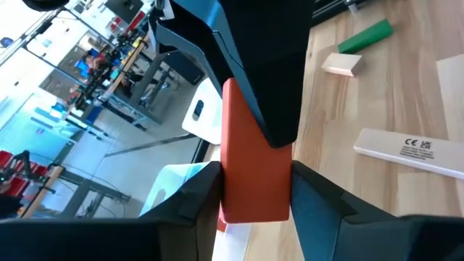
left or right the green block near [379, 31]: Right
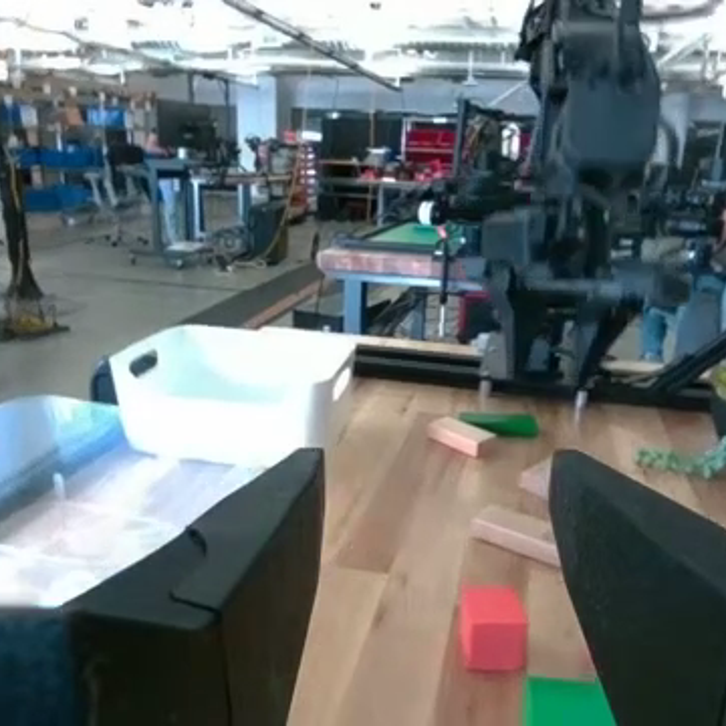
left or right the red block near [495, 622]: Right
